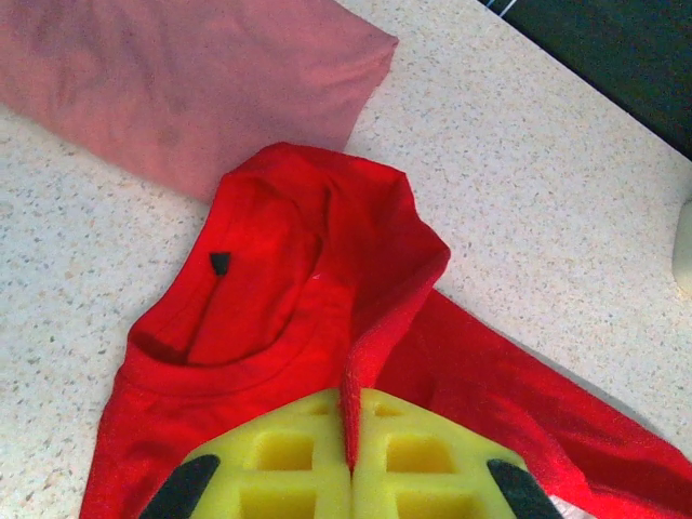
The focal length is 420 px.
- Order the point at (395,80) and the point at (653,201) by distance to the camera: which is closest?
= point at (395,80)
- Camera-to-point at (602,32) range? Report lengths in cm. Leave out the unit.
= 43.4
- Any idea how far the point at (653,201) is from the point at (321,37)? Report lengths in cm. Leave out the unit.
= 41.0
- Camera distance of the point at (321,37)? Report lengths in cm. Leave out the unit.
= 33.0
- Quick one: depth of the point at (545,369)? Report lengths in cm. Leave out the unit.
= 35.8
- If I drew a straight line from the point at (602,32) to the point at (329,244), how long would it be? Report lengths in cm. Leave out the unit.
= 38.2
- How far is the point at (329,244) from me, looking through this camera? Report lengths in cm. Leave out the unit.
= 30.6
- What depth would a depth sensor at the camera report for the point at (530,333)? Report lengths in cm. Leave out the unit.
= 37.2
